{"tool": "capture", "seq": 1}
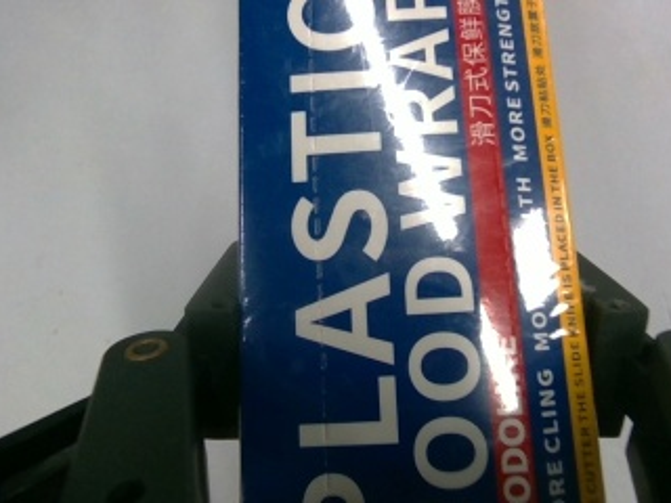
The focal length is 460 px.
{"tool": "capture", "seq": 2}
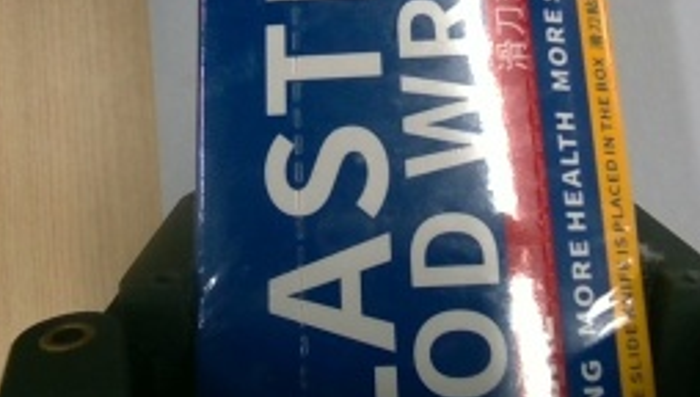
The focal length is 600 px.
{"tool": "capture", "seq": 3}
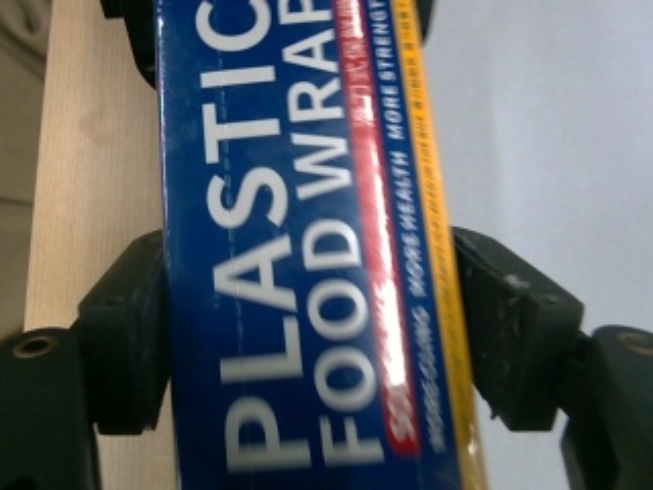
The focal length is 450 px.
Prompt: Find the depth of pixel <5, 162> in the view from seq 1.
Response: 18.0 centimetres

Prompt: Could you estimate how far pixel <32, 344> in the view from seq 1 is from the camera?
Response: 16.6 centimetres

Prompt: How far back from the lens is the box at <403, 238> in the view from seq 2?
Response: 6.0 centimetres

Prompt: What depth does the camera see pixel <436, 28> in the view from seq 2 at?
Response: 6.3 centimetres

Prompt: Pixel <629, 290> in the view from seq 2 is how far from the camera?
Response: 6.0 centimetres

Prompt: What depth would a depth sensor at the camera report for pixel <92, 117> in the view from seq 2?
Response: 18.2 centimetres

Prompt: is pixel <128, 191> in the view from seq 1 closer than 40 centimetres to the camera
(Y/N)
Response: Y

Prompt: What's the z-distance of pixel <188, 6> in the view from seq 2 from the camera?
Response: 16.9 centimetres

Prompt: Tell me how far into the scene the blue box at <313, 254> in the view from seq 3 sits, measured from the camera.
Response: 8.2 centimetres

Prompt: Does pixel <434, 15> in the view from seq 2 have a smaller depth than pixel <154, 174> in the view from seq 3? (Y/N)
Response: Y

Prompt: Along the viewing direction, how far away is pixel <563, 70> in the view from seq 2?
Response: 6.2 centimetres

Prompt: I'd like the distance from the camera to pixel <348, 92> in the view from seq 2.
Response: 6.2 centimetres

